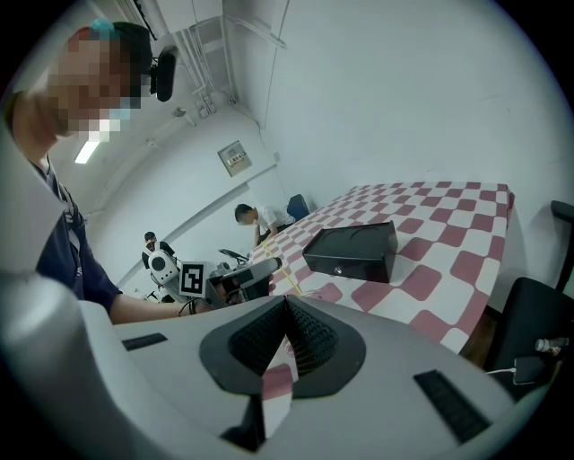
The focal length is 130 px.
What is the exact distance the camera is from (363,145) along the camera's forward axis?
0.729m

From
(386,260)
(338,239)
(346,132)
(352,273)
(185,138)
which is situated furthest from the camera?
(185,138)

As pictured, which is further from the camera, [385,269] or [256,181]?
[256,181]

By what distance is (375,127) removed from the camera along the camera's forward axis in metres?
0.568

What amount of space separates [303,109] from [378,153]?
2.590 ft

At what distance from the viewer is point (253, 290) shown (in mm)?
268

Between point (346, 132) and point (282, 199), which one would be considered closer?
point (346, 132)

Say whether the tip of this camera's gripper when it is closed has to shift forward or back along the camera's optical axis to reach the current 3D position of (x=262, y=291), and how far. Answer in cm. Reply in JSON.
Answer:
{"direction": "forward", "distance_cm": 16.6}

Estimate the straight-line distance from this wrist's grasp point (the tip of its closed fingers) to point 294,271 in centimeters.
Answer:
39.9

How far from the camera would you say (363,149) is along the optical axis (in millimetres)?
746

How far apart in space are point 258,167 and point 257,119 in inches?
35.36

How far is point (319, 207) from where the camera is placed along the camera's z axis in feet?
6.511

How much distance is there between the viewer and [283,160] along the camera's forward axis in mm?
2142

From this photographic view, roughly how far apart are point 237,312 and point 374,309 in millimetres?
275

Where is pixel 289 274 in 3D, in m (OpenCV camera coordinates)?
(0.008, 0.169, 0.493)

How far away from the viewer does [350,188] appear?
3.699ft

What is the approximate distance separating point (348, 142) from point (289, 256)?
0.884 meters

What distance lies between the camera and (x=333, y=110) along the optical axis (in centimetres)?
73.8

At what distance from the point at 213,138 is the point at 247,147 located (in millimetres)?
699

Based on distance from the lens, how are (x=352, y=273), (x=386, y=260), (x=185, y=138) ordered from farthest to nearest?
(x=185, y=138) → (x=352, y=273) → (x=386, y=260)

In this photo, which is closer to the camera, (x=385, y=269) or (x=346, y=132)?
(x=385, y=269)

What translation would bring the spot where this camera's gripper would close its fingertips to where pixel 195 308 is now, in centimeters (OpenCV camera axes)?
(-16.9, 10.1, 10.5)

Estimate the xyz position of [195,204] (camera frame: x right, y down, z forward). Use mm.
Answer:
(-1775, -483, 2339)

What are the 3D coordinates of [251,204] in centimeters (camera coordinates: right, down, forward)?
(-70.3, -49.1, 262.2)

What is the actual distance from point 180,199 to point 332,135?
2789mm

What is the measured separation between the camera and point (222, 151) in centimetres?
223.3

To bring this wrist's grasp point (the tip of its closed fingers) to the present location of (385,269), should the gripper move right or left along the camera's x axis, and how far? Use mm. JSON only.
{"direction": "right", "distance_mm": 211}
